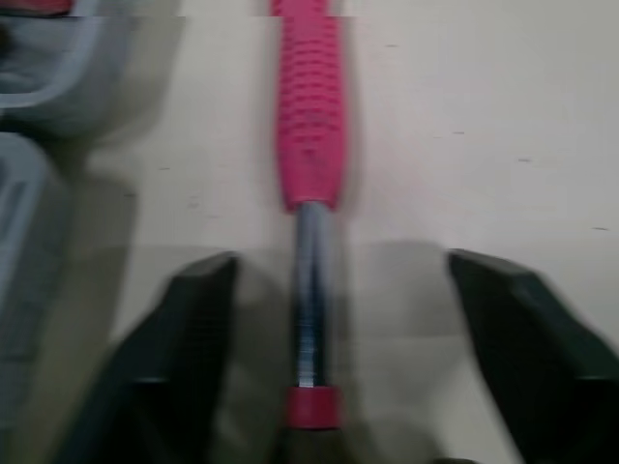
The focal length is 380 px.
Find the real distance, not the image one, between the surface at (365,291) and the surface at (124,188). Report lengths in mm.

76

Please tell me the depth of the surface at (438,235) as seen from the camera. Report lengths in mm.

107

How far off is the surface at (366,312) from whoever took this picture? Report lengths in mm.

99

